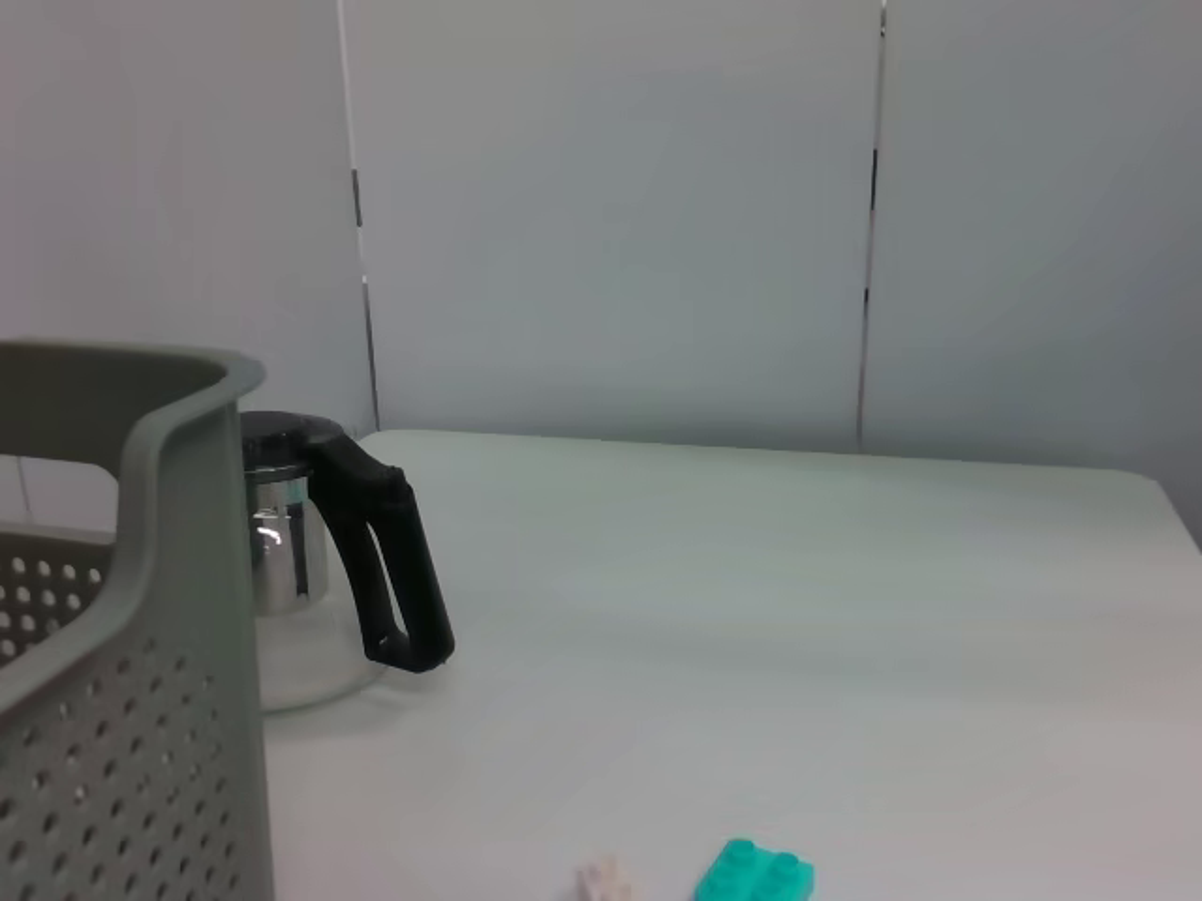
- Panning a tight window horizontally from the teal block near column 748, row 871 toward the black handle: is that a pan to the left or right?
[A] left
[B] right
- A
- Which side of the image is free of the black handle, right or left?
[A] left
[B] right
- B
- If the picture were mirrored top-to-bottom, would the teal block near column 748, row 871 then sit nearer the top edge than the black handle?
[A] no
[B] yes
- B
